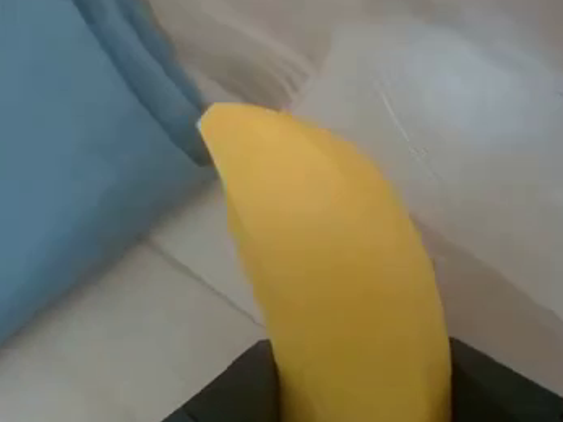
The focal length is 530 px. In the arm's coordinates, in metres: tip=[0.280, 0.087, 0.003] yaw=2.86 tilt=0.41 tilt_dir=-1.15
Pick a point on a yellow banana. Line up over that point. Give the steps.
Yellow banana: pixel (344, 377)
Going straight down, the gripper lands at: (357, 358)
Offset right in the picture: about 0.003 m
Offset up in the picture: about 0.003 m
Picture right, in the arm's axes = (cos(yaw), sin(yaw)) = (cos(2.86), sin(2.86)) = (-0.961, 0.278)
Picture up, in the arm's axes = (-sin(yaw), cos(yaw)) = (-0.278, -0.961)
Move = offset right * picture right + offset up * picture up = 0.003 * (-0.961, 0.278) + 0.003 * (-0.278, -0.961) = (-0.004, -0.002) m
Goal = tip + move = (0.280, 0.087) + (-0.004, -0.002) = (0.276, 0.085) m
Length of the move = sqrt((-0.004)^2 + (-0.002)^2) = 0.004 m
Lined up already (within 0.02 m)? 0.004 < 0.02, so yes
